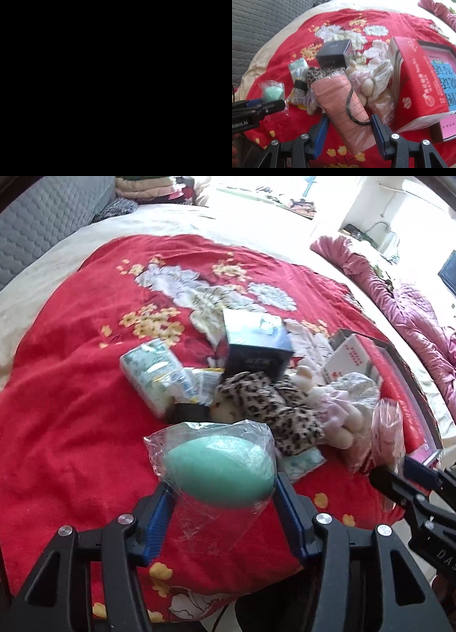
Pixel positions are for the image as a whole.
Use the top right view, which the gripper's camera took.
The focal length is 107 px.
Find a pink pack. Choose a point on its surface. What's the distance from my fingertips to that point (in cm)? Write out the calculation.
Where the fingertips would meet: at (352, 117), depth: about 12.9 cm
Pink pack: at (343, 108), depth: about 10.7 cm
Ahead = object depth - fingertip depth = 10.7 - 12.9 = -2.2 cm
Right of the fingertips: about -0.9 cm
Down from the fingertips: about -1.6 cm
Total distance = sqrt(ahead^2 + right^2 + down^2) = sqrt((-2.2)^2 + (-0.9)^2 + (-1.6)^2) = 2.9 cm
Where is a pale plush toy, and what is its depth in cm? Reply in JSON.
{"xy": [364, 82], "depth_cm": 17.3}
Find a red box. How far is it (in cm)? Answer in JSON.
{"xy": [419, 87], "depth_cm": 12.8}
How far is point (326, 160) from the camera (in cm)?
15.8
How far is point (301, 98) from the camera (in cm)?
23.0
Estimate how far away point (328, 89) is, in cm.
10.8
